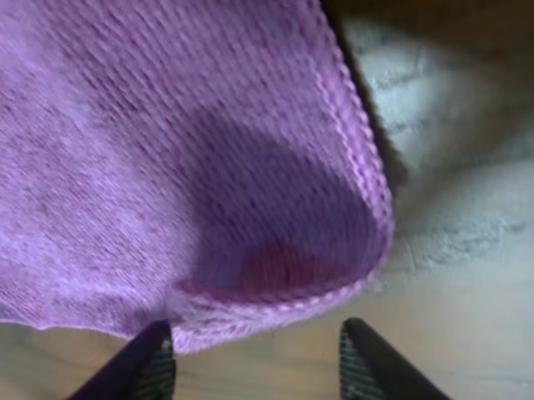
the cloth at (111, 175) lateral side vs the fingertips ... left
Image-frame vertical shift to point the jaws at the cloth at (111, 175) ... up
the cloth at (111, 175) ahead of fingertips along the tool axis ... 2.3 cm
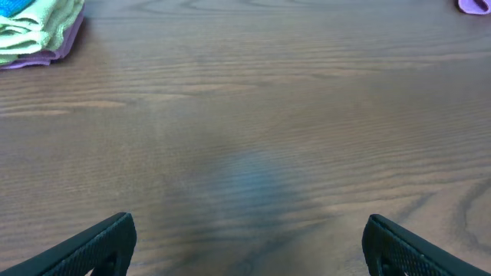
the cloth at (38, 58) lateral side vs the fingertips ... left
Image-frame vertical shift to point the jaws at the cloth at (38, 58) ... up
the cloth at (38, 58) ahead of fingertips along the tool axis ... 25.2 cm
